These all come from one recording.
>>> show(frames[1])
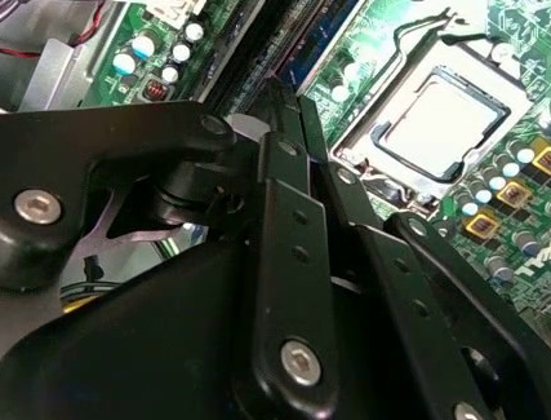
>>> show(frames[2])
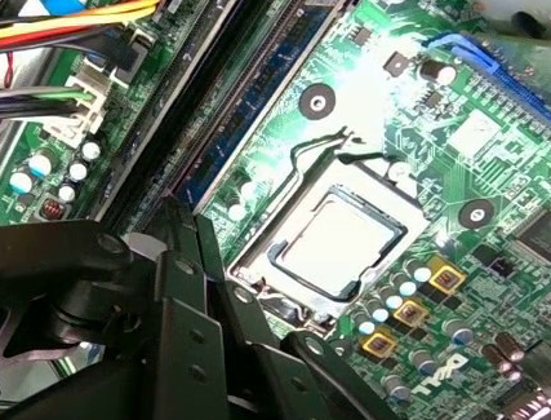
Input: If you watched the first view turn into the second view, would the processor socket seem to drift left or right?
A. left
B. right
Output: A.
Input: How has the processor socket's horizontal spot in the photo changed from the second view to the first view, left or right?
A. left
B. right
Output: B.
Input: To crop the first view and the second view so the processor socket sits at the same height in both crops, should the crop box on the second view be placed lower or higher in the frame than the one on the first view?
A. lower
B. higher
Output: A.
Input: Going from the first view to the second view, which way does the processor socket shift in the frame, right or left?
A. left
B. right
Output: A.
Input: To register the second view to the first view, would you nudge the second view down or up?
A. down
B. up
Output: B.
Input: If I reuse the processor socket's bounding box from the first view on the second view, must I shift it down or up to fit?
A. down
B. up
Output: A.
